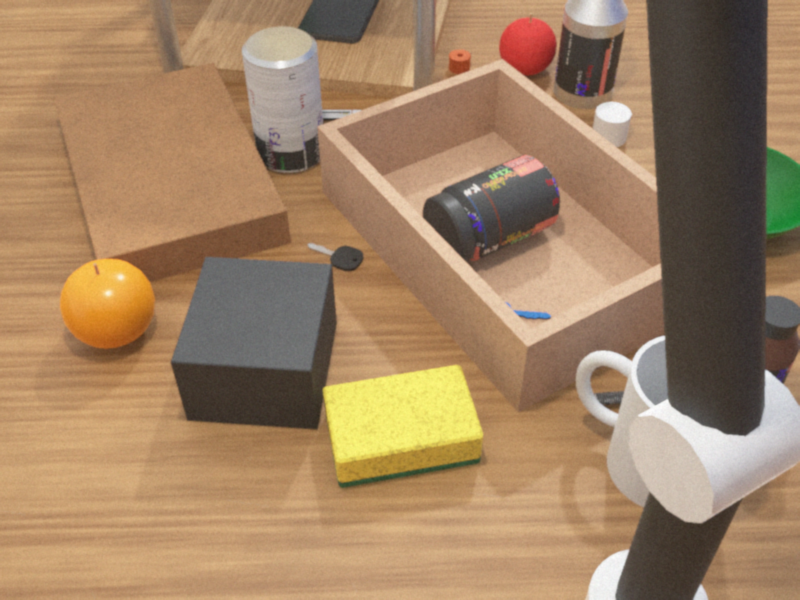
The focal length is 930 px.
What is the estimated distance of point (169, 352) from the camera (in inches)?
28.93

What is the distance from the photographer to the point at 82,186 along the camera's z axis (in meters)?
0.815

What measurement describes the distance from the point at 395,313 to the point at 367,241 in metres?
0.088

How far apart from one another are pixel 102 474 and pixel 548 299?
1.219 ft

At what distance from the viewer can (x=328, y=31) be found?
3.349 feet

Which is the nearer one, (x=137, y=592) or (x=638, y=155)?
(x=137, y=592)

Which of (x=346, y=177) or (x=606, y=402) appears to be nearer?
(x=606, y=402)

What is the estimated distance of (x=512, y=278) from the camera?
78.5 centimetres

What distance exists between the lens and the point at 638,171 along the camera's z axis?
2.522 feet

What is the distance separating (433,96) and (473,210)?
0.153 metres

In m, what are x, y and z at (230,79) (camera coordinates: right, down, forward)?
(-0.181, -0.235, 0.994)

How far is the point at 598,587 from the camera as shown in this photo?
1.836ft

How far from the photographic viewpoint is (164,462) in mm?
664

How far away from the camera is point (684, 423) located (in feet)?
1.346

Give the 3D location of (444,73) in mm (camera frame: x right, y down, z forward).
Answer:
(48, -244, 1005)

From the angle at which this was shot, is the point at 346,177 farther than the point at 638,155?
No

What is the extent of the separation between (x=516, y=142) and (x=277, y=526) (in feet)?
1.486
